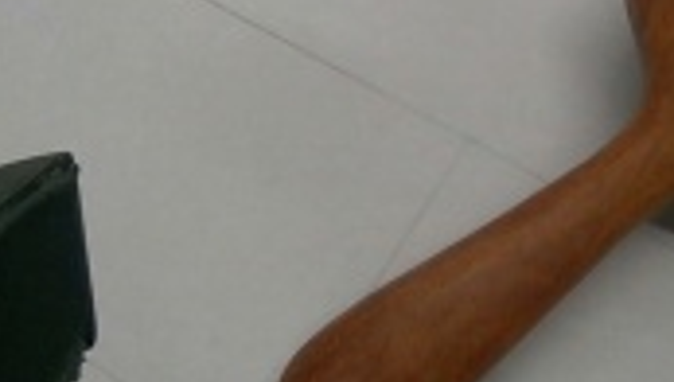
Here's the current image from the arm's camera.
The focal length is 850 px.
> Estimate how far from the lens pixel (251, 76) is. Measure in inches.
Approximately 8.9 in
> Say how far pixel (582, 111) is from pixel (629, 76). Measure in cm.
Approximately 1.5 cm
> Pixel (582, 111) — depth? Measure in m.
Approximately 0.205 m
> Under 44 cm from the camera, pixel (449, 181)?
Yep
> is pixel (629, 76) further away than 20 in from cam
Nope
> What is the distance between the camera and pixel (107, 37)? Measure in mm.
Approximately 238 mm
